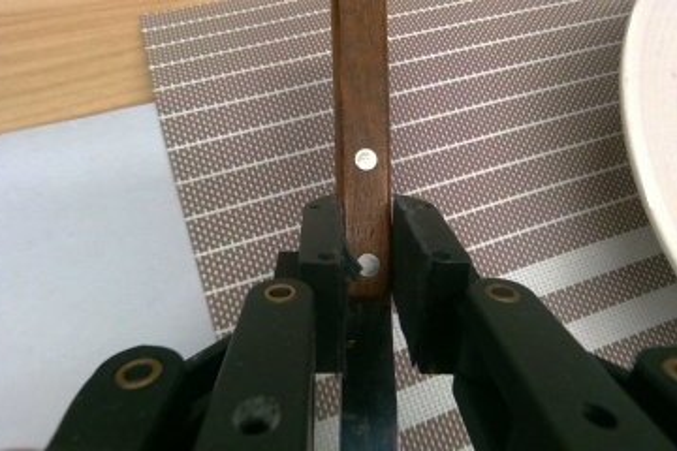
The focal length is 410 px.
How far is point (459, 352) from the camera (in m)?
0.076
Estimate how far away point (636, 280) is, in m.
0.147
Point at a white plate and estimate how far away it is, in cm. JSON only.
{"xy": [672, 62], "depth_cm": 13.7}
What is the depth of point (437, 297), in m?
0.076
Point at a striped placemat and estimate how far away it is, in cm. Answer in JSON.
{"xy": [508, 155], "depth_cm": 15.5}
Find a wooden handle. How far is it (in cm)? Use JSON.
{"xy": [367, 228], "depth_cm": 9.7}
